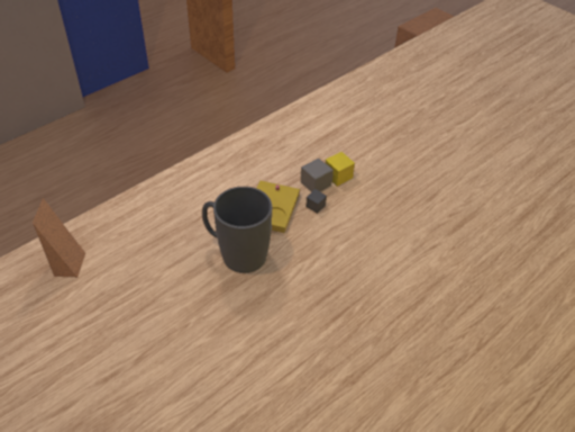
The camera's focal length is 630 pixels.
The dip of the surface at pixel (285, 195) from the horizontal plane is 1 degree.
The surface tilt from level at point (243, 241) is 89 degrees.
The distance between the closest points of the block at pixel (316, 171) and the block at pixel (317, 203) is 0.9 centimetres.
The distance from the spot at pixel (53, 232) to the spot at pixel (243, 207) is 29.5 centimetres.
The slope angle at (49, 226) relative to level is 73 degrees.
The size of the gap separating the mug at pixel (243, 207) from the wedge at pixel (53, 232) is 20.3 centimetres.
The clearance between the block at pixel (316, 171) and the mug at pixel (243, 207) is 14.6 centimetres.
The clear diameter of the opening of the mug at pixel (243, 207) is 8.4 centimetres.
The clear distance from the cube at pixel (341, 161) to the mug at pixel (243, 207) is 19.2 centimetres.
